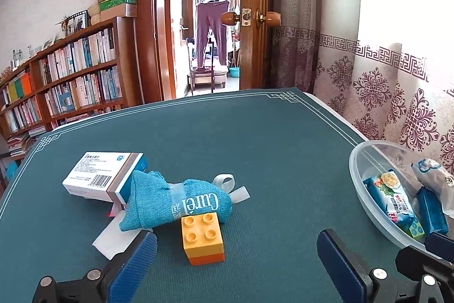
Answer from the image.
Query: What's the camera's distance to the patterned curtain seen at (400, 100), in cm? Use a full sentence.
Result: The camera sees the patterned curtain seen at (400, 100) at a depth of 36 centimetres.
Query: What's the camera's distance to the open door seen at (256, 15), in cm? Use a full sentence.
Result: The camera sees the open door seen at (256, 15) at a depth of 46 centimetres.
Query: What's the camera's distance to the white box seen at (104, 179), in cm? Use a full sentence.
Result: The camera sees the white box seen at (104, 179) at a depth of 18 centimetres.
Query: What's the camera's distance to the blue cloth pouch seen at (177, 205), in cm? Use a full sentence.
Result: The camera sees the blue cloth pouch seen at (177, 205) at a depth of 16 centimetres.
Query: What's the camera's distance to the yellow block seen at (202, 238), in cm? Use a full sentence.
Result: The camera sees the yellow block seen at (202, 238) at a depth of 15 centimetres.
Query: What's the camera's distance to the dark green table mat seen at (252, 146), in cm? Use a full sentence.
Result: The camera sees the dark green table mat seen at (252, 146) at a depth of 32 centimetres.
